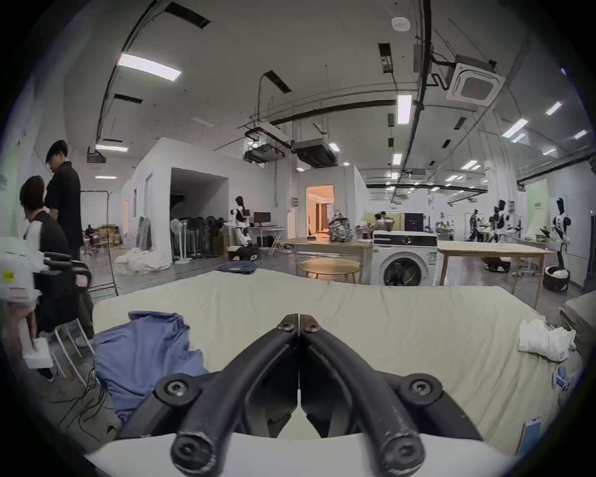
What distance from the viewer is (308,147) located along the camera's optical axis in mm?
5263

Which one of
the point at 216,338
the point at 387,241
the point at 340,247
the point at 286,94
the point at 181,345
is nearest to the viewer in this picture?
the point at 181,345

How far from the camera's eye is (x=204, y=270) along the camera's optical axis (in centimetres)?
330.6

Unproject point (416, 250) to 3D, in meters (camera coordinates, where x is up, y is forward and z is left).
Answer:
(-0.100, 1.288, -1.006)

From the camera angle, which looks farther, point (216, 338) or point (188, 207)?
point (188, 207)

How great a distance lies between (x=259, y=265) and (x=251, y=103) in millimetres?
5757

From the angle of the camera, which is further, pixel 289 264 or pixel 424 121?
pixel 424 121

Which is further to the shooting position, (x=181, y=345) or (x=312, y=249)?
(x=312, y=249)

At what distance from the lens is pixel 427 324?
496 mm

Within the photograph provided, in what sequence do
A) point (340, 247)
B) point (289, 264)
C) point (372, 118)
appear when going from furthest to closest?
point (372, 118)
point (289, 264)
point (340, 247)

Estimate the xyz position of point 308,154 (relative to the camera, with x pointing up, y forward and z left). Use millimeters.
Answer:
(2889, 5594, -355)

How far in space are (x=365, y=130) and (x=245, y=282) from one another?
28.140 feet

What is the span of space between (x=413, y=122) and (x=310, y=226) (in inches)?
213.70

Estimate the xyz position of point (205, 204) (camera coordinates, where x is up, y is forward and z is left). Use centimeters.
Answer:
(123.9, 570.7, 332.3)

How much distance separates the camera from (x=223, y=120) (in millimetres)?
5967

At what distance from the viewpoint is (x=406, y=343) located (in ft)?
1.414

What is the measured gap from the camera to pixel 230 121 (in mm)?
6119

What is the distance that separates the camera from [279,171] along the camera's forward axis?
672.9cm

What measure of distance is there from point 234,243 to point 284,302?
5.072 meters

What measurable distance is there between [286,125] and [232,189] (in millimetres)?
3415

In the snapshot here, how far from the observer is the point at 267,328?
0.569 m

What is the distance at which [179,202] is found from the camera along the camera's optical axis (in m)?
5.706

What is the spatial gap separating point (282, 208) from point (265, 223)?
35.90 inches
